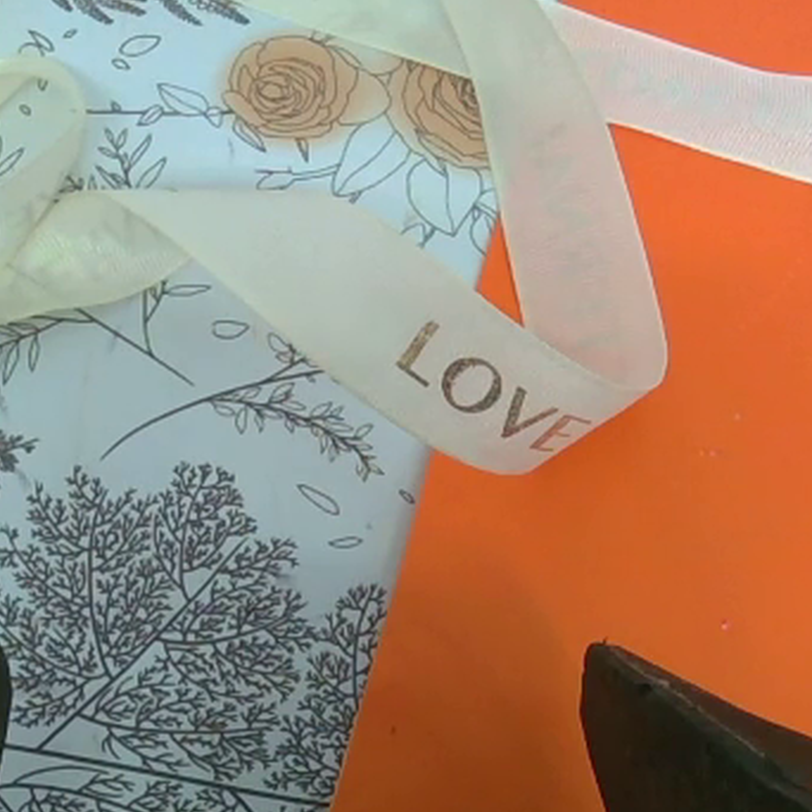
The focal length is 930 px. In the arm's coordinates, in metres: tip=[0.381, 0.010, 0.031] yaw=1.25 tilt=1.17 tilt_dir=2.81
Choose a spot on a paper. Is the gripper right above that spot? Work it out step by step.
Paper: pixel (768, 495)
Spot straight below the gripper: (290, 678)
Offset right in the picture: about 0.089 m
Offset up in the picture: about 0.034 m
Picture right, in the arm's axes = (cos(yaw), sin(yaw)) = (cos(1.25), sin(1.25)) = (0.315, 0.949)
Picture up, in the arm's axes = (-sin(yaw), cos(yaw)) = (-0.949, 0.315)
Move = offset right * picture right + offset up * picture up = 0.089 * (0.315, 0.949) + 0.034 * (-0.949, 0.315) = (-0.004, 0.095) m
Goal = tip + move = (0.381, 0.010) + (-0.004, 0.095) = (0.377, 0.105) m
Length of the move = sqrt((-0.004)^2 + 0.095^2) = 0.095 m
Lined up (within 0.02 m)? 0.095 >= 0.02, so no
